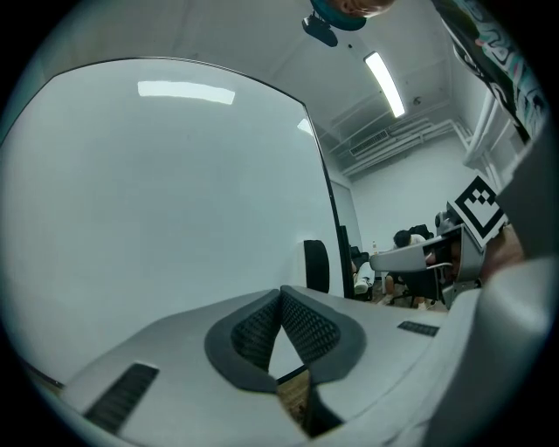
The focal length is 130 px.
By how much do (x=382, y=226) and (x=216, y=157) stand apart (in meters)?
3.527

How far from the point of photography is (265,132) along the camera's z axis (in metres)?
0.291

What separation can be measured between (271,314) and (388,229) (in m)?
3.516

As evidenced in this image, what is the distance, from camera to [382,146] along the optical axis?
7.649 ft

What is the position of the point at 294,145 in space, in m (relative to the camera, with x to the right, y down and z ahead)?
(0.041, -0.219, 0.339)

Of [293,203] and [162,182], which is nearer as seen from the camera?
[162,182]

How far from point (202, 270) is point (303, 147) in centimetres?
39.4

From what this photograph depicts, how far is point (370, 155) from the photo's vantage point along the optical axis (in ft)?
8.591

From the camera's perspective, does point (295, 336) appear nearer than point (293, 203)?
Yes

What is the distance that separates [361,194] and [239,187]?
3704 mm

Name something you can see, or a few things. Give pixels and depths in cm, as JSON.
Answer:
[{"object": "eraser", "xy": [316, 267], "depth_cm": 23.3}]

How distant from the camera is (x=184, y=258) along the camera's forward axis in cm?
15.2

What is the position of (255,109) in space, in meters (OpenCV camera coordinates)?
(-0.068, -0.312, 0.293)

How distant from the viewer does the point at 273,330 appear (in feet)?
0.287

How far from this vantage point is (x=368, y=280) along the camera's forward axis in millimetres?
1109

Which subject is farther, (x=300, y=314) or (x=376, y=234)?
(x=376, y=234)

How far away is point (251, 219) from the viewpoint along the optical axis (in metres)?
0.220

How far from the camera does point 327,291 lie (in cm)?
23.3
